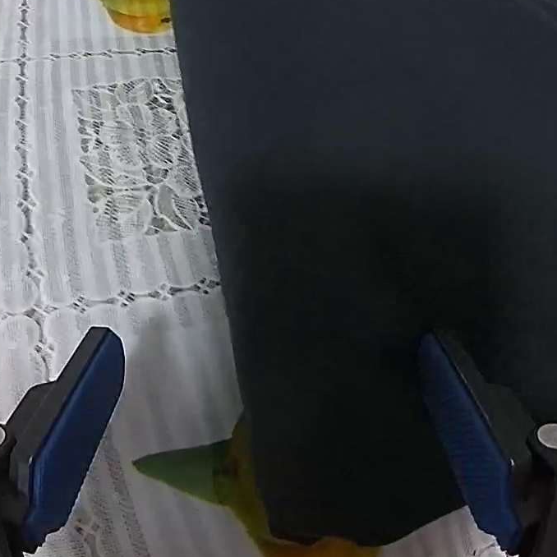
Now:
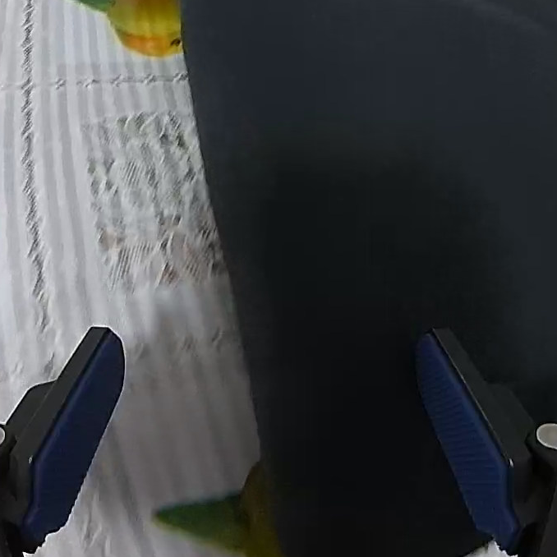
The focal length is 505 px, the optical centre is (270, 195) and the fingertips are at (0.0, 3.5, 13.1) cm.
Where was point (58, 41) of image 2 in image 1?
[53, 20]
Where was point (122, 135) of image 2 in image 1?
[113, 100]
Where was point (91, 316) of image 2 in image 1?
[77, 262]
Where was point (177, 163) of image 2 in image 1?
[165, 123]
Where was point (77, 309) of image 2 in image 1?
[64, 254]
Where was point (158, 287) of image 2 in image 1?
[145, 235]
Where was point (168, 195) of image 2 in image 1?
[156, 151]
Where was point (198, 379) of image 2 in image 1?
[183, 324]
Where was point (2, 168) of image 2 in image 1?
out of view
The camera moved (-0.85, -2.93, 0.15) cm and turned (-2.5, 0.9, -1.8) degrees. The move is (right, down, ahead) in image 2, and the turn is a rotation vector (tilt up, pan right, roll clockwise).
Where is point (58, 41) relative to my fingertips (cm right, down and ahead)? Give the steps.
Match in image 1: (53, 20)
Lens distortion: too large to triangulate
Depth by eye ≈ 23.9 cm
Right of the camera ≈ -11.1 cm
Down from the camera ≈ -8.1 cm
From the fingertips = (right, down, depth) - fingertips = (-11.1, -8.1, 23.9) - (0.0, 3.5, 13.1) = (-11.1, -11.6, 10.8) cm
If I closed now, would that point be between the fingertips? no
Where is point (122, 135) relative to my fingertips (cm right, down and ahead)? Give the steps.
Match in image 1: (113, 100)
Lens distortion: small
With the camera's turn undone = (113, 100) rotated by (2.5, -0.9, 1.8) degrees = (106, 71)
Parallax in y = 71 - 135 = -64 px
Pixels from centre = 71 - 195 = -124 px
Depth = (focal length × move down - pixels from centre × move ahead) / parallax = (505 × (-2.93) - (-124) × 0.15) / (-64) = (-1479.65 - (-18.6)) / (-64) = -1461.05 / (-64) = 22.8 cm
Right of the camera ≈ -6.9 cm
Down from the camera ≈ -2.8 cm
From the fingertips = (right, down, depth) - fingertips = (-6.9, -2.8, 22.8) - (0.0, 3.5, 13.1) = (-6.9, -6.3, 9.7) cm
If I closed now, would that point be between the fingertips? no
